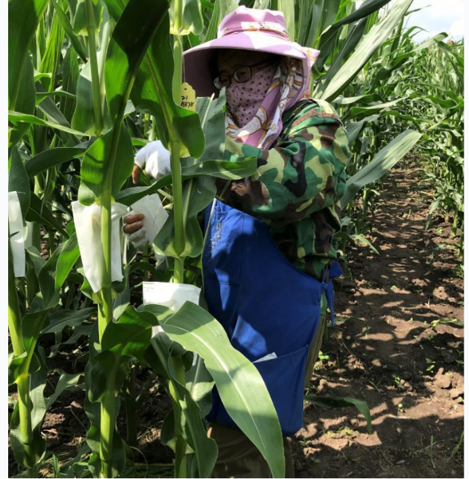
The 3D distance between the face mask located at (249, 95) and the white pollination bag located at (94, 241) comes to 0.60 meters.
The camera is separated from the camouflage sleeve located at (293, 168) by 1.71 meters.
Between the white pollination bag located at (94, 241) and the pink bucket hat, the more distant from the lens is the pink bucket hat.
